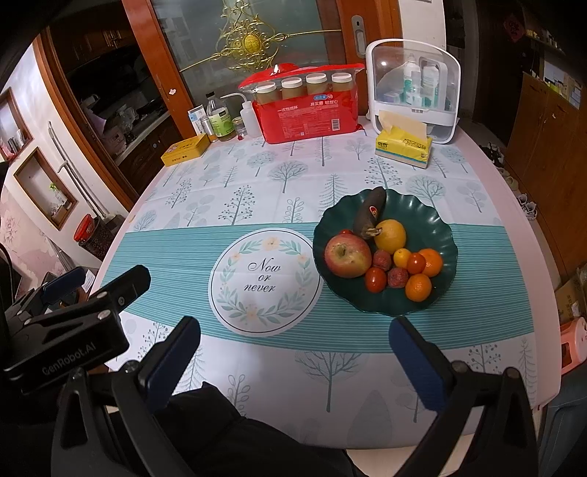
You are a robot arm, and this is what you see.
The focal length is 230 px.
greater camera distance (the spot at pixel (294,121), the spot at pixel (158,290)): the spot at pixel (294,121)
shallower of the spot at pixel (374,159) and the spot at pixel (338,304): the spot at pixel (338,304)
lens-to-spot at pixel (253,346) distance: 30.7 centimeters
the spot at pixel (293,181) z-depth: 49.9 centimeters
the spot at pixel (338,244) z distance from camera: 30.7 centimeters
